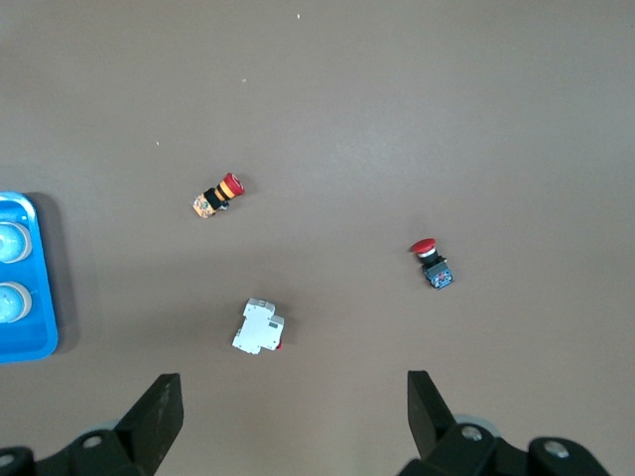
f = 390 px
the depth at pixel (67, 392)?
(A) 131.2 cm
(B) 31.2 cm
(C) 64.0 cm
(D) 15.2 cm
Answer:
C
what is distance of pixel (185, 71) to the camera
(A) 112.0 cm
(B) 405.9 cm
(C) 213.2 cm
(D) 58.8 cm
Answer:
D
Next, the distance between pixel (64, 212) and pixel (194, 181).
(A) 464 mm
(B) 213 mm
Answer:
B
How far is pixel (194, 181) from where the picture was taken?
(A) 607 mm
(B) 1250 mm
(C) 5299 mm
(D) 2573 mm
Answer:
A
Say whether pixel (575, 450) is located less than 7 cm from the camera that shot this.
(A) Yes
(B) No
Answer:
B
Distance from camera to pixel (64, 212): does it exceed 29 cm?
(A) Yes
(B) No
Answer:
A
